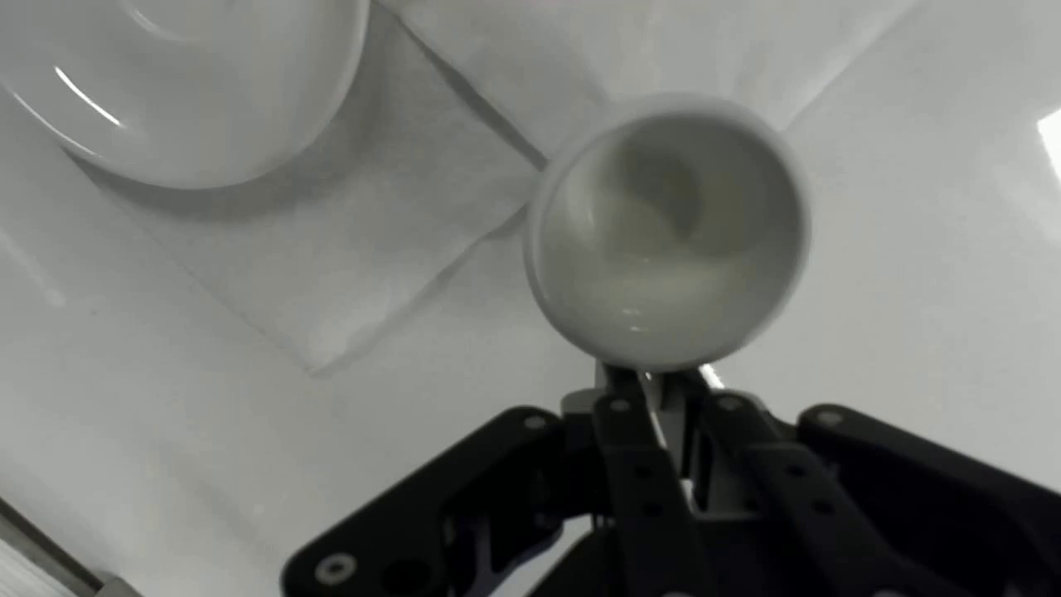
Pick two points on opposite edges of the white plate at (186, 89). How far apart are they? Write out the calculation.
Real size ≈ 10.4 cm
Opposite edges: (12, 94), (344, 94)
Size in the image = 344 - 12 = 332 px
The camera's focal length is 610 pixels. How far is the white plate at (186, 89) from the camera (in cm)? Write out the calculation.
Distance = focal length · real size / size in the image = 610 · 10.4 / 332 = 19.1 cm
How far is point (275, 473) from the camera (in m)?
0.252
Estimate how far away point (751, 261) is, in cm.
16.9
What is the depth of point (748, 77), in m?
0.185
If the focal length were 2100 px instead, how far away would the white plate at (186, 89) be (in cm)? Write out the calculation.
Distance = focal length · real size / size in the image = 2100 · 10.4 / 332 = 65.8 cm
